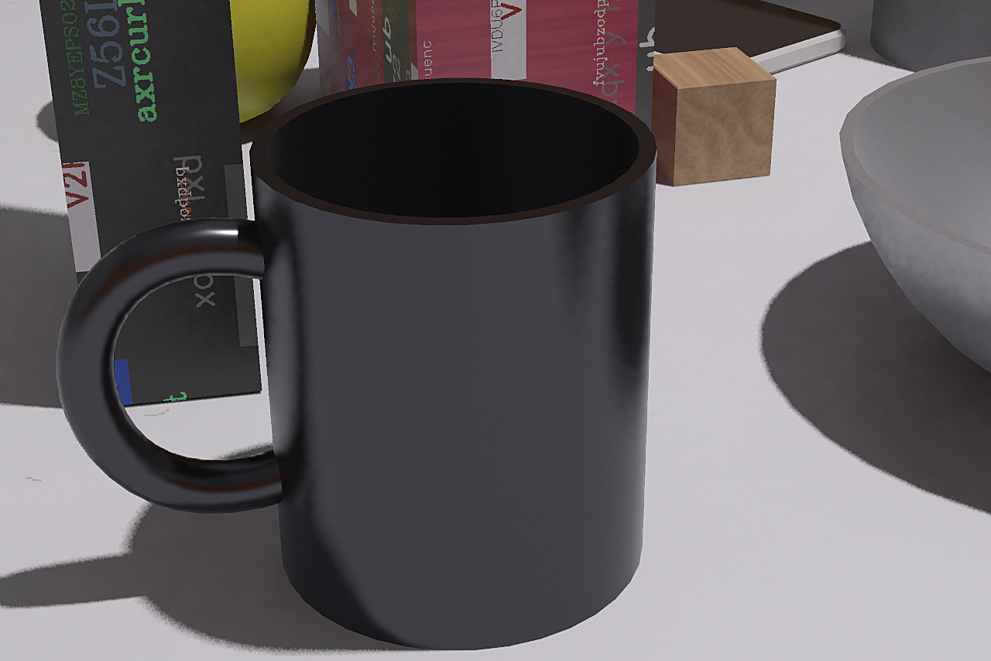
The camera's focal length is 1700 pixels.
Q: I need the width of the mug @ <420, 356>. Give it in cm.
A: 10.3
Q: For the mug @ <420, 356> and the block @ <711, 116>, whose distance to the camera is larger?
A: block
